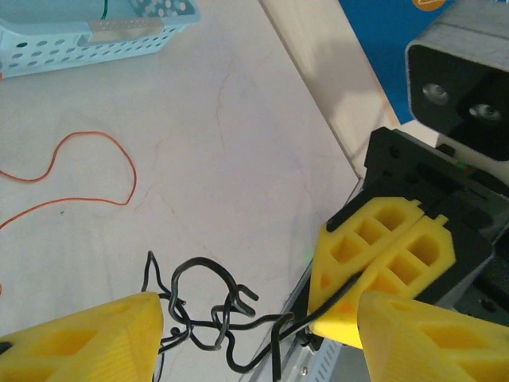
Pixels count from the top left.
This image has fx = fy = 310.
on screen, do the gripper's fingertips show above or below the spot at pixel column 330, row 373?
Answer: In the image, the gripper's fingertips are above the spot at pixel column 330, row 373.
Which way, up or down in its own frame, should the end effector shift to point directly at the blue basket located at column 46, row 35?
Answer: Go up.
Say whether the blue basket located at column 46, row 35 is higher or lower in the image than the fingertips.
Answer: In the image, the blue basket located at column 46, row 35 appears higher than the fingertips.
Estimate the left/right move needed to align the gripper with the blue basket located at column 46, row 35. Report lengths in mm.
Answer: Probably 153 millimetres to the left.
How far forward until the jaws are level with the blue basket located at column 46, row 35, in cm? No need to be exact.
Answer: 18 centimetres more.
